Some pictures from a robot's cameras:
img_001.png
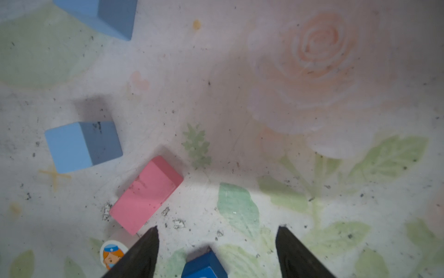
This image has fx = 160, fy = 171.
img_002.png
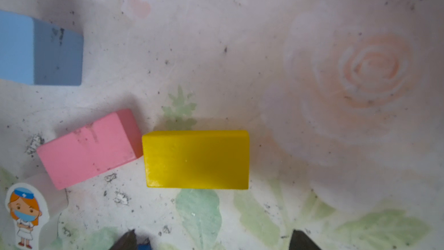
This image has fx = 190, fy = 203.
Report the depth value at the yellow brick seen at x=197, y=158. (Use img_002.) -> Approx. 10.8 cm.
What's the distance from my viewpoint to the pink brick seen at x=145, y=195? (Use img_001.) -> Approx. 12.3 cm.
